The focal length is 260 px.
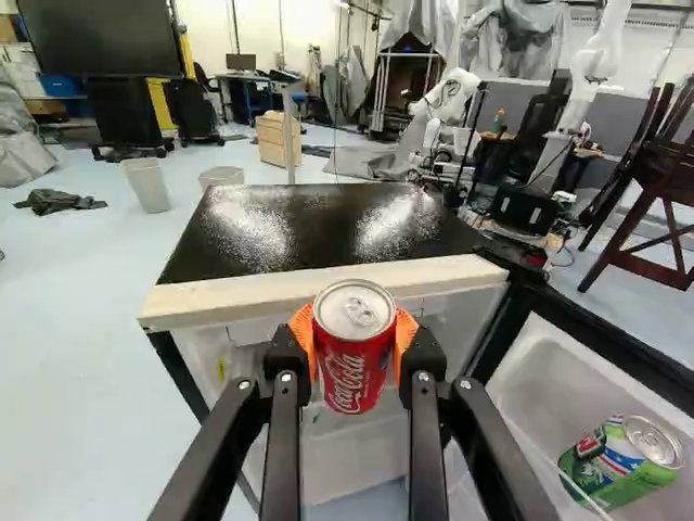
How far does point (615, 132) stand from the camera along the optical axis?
2320 mm

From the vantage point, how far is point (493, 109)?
2.753m

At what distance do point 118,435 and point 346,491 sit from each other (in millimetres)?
760

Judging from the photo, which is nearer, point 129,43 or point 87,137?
point 129,43

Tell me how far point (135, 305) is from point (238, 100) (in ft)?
21.912

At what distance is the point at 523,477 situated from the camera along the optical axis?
0.085 meters

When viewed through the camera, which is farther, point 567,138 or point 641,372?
point 567,138

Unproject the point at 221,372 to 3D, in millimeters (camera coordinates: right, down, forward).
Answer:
(-196, 145, 369)

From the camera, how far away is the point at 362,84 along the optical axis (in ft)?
21.940

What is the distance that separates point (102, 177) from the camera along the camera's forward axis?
9.209ft

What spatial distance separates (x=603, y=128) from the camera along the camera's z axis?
2.356 meters

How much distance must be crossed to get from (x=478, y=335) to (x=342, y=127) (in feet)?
25.012

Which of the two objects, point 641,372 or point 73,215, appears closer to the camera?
point 641,372

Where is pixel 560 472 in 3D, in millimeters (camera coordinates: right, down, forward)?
(232, 231, 290)

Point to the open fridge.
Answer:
[324,280]

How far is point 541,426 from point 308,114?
8.313 m

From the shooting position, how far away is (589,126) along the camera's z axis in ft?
7.538

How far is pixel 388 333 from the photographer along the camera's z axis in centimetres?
15.6

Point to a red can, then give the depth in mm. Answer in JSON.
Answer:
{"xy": [350, 364], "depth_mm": 159}
